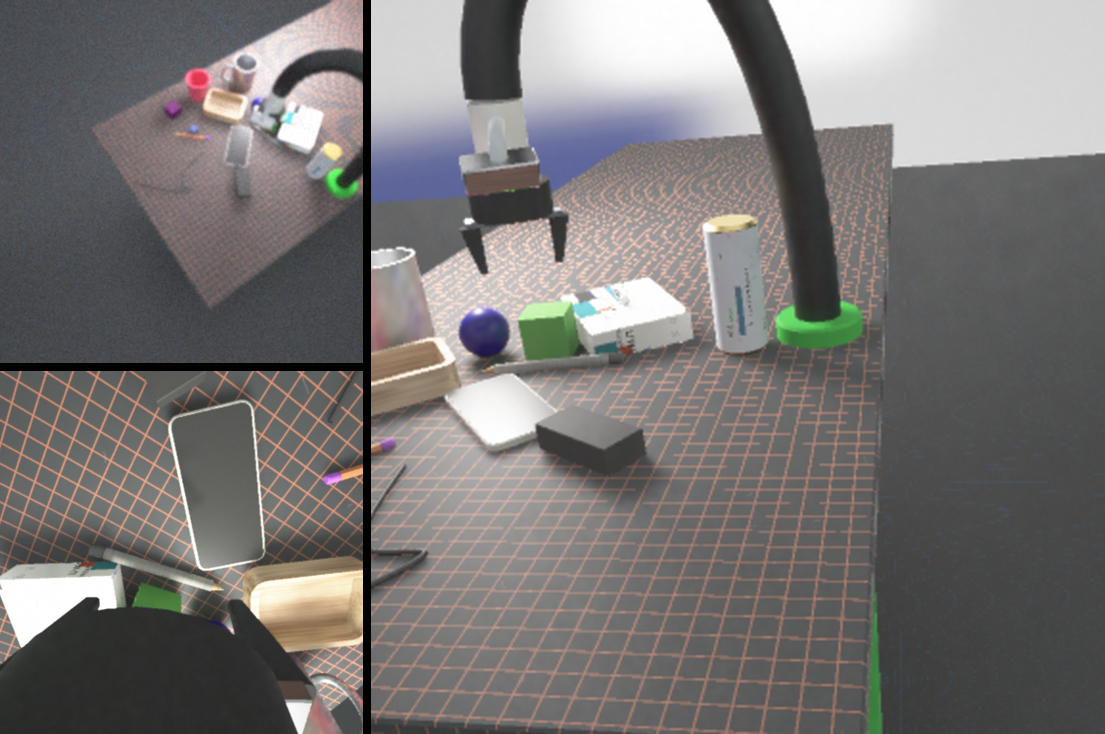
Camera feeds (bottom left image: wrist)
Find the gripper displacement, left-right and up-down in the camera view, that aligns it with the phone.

right: 0.041m, then up: 0.045m

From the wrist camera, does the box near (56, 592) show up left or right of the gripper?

left

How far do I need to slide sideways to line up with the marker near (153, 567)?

left: 0.025m

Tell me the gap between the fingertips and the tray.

0.226m

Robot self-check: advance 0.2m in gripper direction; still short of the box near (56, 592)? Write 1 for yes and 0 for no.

0

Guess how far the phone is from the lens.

0.199m

